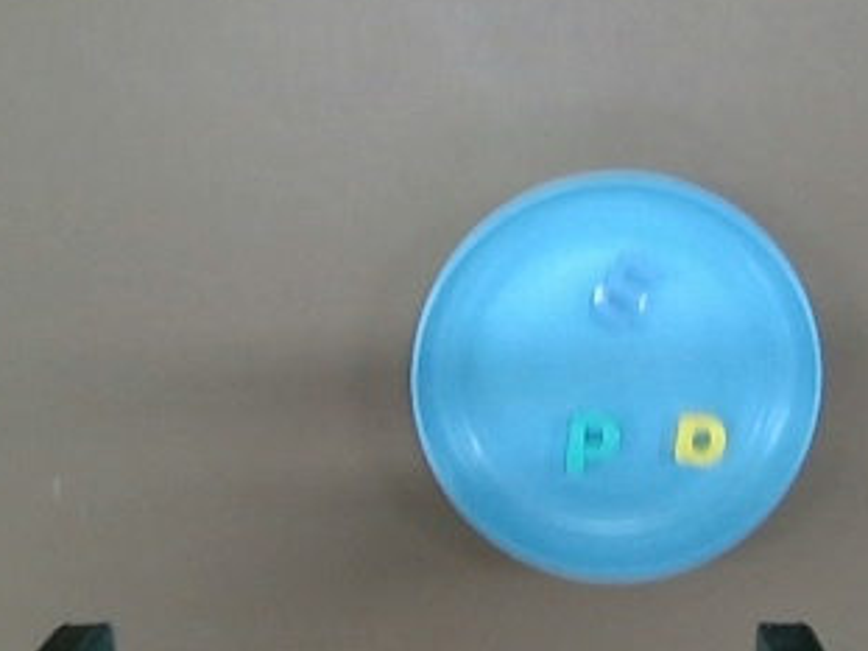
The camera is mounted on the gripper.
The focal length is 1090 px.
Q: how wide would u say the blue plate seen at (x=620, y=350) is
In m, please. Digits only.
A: 0.196
